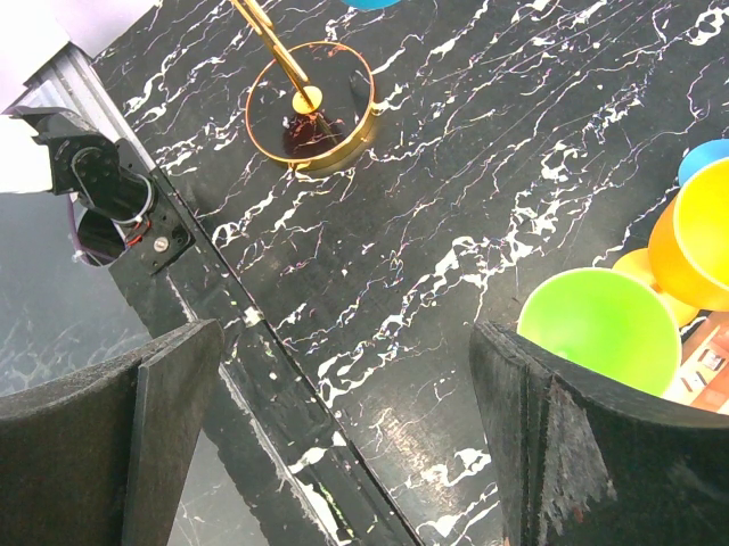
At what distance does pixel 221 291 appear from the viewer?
0.502m

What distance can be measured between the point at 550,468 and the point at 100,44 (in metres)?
0.803

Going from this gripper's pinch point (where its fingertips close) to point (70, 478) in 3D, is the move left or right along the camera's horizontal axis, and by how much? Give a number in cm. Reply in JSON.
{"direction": "left", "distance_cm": 4.0}

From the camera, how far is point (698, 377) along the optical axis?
1.152ft

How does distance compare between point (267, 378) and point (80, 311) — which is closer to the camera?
point (267, 378)

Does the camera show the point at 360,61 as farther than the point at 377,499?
Yes

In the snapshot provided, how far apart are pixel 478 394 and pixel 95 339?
532 mm

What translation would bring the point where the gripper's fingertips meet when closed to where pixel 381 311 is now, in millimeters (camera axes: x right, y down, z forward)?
(24, 17, 297)

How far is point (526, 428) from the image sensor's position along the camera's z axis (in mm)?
101

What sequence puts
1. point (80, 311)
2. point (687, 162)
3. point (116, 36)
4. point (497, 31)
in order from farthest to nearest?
point (116, 36) → point (80, 311) → point (497, 31) → point (687, 162)

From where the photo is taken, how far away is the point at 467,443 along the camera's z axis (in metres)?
0.398

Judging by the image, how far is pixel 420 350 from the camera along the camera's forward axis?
427mm

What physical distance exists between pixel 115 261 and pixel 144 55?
0.299 meters

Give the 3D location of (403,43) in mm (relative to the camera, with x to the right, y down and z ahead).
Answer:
(44, -268, 511)

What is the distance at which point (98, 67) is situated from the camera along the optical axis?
0.637 m

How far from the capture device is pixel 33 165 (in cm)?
40.9

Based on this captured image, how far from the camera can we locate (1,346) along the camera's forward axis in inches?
22.41

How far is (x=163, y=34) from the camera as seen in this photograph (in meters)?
0.617

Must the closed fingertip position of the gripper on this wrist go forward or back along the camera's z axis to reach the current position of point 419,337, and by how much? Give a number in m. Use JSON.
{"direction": "forward", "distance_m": 0.281}

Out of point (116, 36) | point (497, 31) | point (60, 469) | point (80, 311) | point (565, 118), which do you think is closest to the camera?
point (60, 469)

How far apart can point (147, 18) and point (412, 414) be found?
2.132ft

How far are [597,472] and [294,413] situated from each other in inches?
15.90

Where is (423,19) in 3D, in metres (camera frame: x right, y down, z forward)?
(0.067, -0.296, 0.511)

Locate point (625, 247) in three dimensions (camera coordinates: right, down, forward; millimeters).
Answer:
(235, -27, 400)

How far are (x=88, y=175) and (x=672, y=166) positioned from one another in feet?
1.844

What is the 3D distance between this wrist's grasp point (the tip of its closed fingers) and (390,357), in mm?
292

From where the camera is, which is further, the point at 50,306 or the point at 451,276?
the point at 50,306
